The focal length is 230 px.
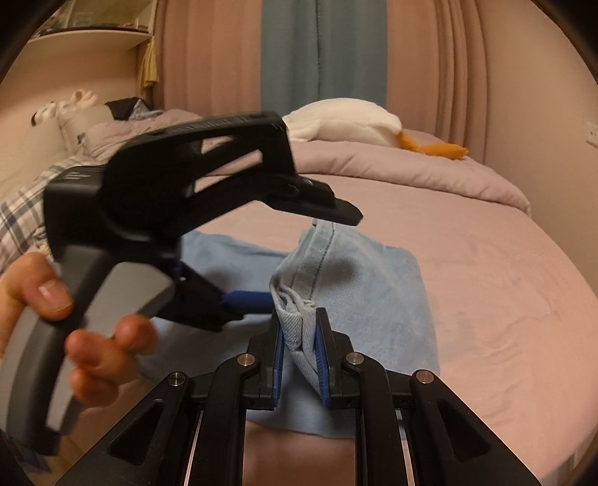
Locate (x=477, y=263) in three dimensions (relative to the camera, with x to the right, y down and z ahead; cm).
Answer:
(26.8, 1.5, 26.3)

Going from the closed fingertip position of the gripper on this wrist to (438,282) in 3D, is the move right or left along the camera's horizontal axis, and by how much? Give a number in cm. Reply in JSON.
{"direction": "right", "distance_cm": 17.5}

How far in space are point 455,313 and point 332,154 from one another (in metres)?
0.440

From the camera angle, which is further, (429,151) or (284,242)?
(429,151)

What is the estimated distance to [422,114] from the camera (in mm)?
1051

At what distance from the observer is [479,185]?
46.4 cm

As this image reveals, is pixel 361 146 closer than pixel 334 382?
No

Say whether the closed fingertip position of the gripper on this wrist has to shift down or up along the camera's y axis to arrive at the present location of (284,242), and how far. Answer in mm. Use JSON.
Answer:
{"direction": "up", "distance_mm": 50}

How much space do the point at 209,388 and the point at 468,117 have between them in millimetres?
1743

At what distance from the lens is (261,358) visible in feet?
0.260

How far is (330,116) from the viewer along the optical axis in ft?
2.079

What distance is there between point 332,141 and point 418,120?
0.891m

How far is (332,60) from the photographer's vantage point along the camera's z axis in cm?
89.9

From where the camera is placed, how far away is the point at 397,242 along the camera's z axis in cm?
30.9

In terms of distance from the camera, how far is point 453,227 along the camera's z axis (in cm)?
33.7

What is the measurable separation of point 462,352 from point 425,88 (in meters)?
1.452

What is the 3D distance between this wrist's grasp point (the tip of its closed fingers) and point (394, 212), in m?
0.321

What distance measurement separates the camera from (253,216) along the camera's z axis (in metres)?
0.376

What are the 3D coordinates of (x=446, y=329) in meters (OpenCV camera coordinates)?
(0.155, 0.079, 0.192)

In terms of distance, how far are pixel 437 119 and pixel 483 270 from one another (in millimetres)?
1351

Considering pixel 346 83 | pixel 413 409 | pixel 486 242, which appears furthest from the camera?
pixel 346 83

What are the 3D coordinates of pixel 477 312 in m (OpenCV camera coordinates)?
(0.212, 0.069, 0.200)

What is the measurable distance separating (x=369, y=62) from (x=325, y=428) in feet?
4.735

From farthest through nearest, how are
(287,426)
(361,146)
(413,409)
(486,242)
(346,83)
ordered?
(346,83) > (361,146) > (486,242) > (287,426) > (413,409)

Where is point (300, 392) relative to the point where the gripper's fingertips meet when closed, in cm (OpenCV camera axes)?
(0.2, 6.0, 1.0)

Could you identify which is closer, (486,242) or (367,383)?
(367,383)

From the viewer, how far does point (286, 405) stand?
0.134m
